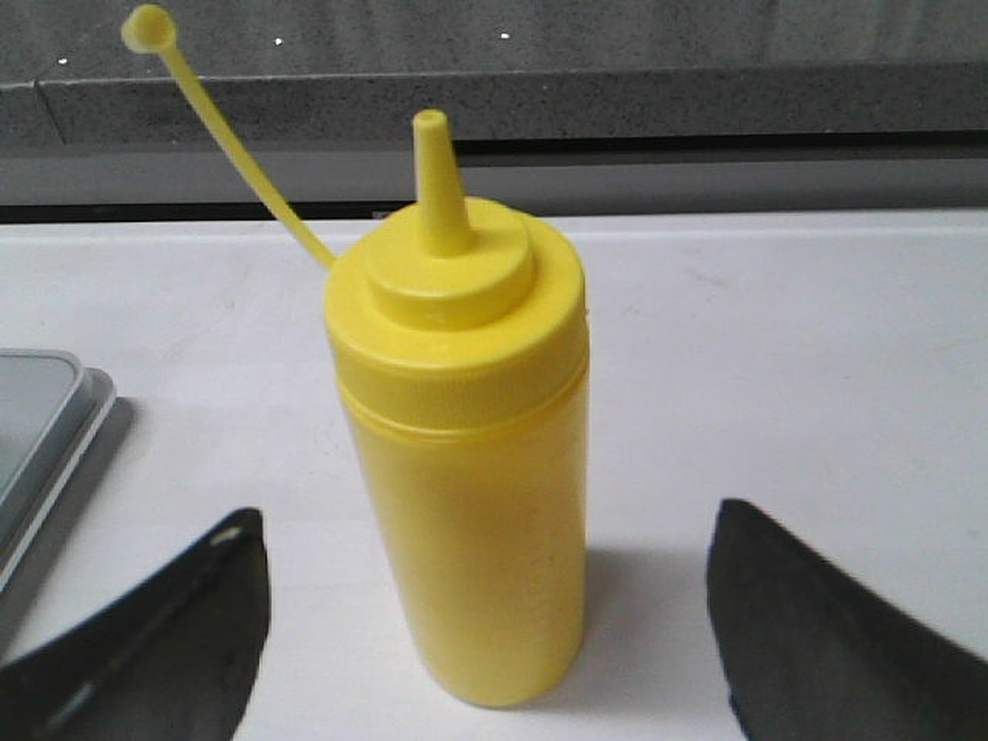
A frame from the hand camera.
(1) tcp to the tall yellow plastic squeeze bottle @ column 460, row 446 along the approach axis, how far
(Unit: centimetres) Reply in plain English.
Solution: The fingertips would draw level with the tall yellow plastic squeeze bottle after a forward move of 5.2 cm.
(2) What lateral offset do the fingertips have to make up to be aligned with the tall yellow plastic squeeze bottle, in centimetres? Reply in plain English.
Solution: The sideways correction needed to align the end effector with the tall yellow plastic squeeze bottle is 1.0 cm left.
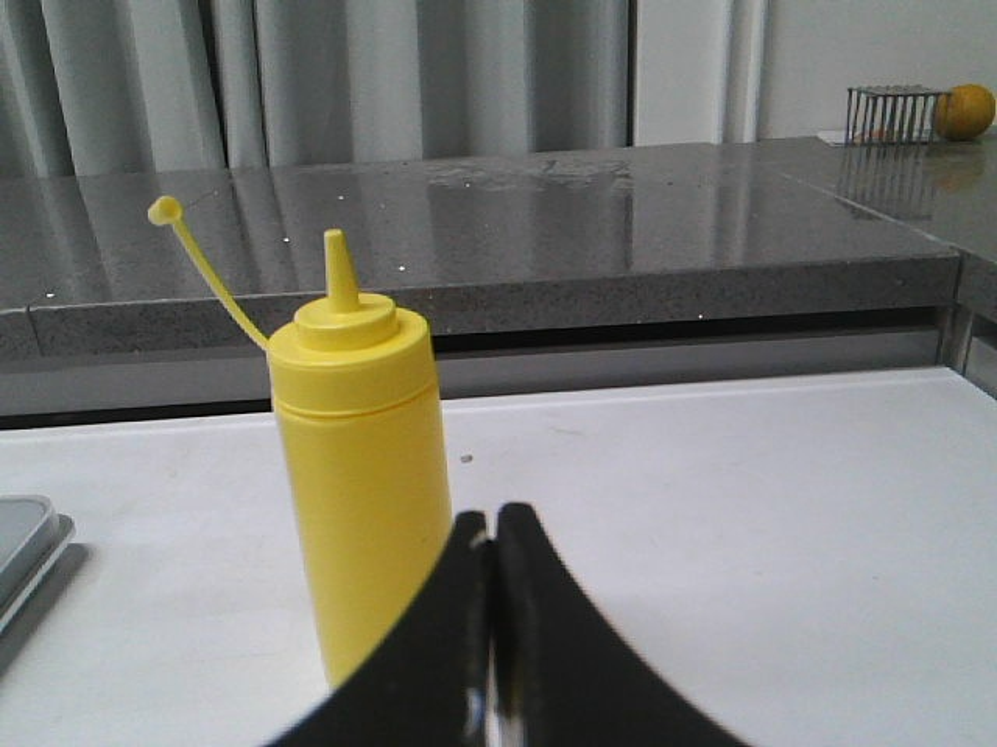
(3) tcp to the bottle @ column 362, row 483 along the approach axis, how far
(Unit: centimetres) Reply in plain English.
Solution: The fingertips would draw level with the bottle @ column 362, row 483 after a forward move of 15.0 cm.
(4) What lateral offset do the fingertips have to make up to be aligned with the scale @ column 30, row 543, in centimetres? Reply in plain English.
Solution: The sideways correction needed to align the end effector with the scale @ column 30, row 543 is 24.5 cm left.
